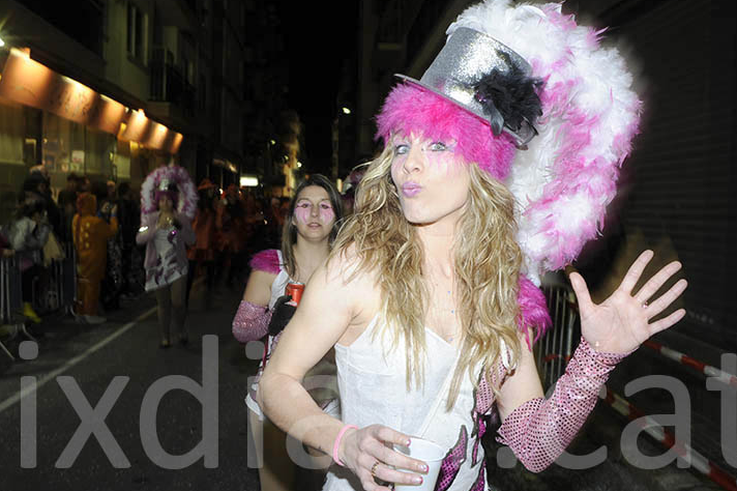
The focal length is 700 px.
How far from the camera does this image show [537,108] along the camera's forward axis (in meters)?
1.96

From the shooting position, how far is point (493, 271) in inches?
81.3

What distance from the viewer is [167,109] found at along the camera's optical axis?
23611 mm

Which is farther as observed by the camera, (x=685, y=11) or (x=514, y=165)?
(x=685, y=11)

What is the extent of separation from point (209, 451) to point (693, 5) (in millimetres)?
6095

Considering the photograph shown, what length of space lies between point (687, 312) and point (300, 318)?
20.8ft

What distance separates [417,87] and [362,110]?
41.7 metres

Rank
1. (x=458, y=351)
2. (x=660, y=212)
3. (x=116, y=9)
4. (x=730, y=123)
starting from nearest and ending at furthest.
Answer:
1. (x=458, y=351)
2. (x=730, y=123)
3. (x=660, y=212)
4. (x=116, y=9)

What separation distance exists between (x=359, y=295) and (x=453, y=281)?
13.7 inches

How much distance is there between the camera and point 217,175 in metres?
40.4

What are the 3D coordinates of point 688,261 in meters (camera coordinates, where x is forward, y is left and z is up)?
(7.15, -3.18, -0.16)

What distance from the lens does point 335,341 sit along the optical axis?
187 centimetres

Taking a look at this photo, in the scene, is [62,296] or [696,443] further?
[62,296]

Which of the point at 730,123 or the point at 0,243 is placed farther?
the point at 0,243

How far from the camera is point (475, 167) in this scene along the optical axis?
202 centimetres

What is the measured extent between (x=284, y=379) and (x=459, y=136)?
0.81m

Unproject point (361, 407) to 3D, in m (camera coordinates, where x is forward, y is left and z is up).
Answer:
(1.92, 0.02, -0.44)

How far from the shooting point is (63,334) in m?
9.29

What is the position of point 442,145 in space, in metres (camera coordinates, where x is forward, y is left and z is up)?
(1.97, -0.21, 0.28)

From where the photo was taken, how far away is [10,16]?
39.1ft

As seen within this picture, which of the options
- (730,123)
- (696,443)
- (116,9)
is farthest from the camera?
(116,9)

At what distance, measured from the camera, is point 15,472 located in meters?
4.70

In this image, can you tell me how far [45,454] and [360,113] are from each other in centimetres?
4083
